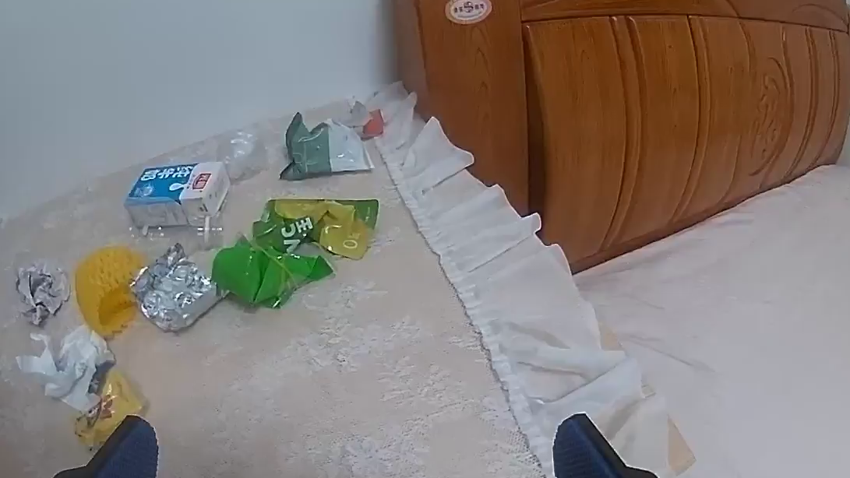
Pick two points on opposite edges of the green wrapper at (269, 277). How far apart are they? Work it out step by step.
Actual span ≈ 4.7 cm
Edge pixels: (263, 305), (276, 251)
Apparent span = √((276 − 263)² + (305 − 251)²) = 56 px
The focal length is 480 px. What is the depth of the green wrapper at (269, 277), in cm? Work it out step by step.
Distance from the camera = focal length × actual span ÷ apparent span = 480 × 4.7 ÷ 56 = 40.3 cm
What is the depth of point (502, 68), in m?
0.522
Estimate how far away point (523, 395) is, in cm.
30.9
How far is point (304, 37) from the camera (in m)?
0.551
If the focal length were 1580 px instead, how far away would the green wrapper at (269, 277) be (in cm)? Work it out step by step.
Distance from the camera = focal length × actual span ÷ apparent span = 1580 × 4.7 ÷ 56 = 132.6 cm
